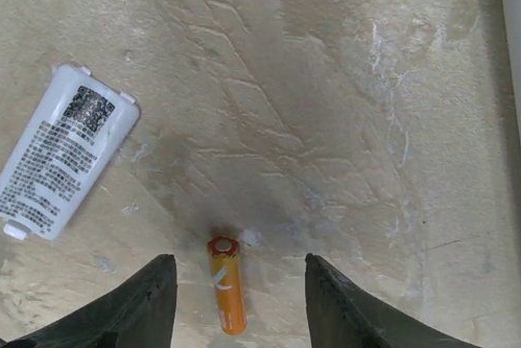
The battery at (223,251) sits 0.8 cm from the gripper's fingertips.
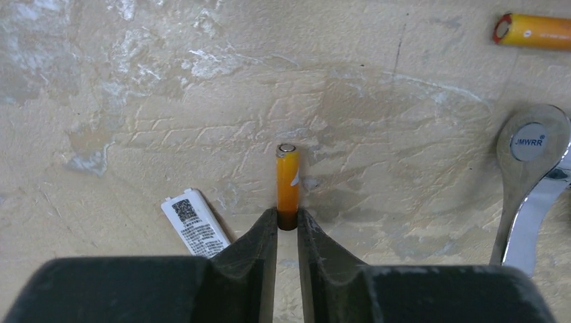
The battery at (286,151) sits 3.8 cm from the gripper's fingertips.
